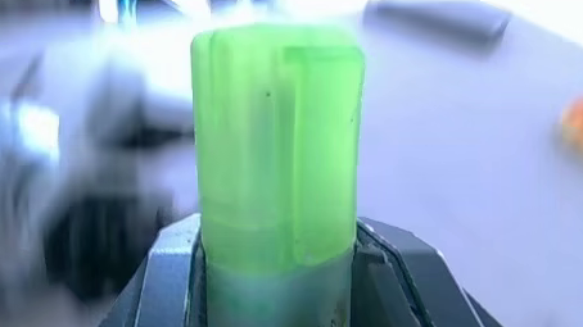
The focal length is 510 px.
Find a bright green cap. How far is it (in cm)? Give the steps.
Position in the image: (278, 86)
Opposite edges: (278, 25), (278, 272)
Size in pixels = 272 - 25 = 247 px
Real size ≈ 3.5 cm
Distance from the camera = focal length · real size / size in pixels = 510 · 3.5 / 247 = 7.2 cm
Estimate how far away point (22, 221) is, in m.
0.265
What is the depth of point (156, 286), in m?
0.072
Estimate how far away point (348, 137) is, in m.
0.074
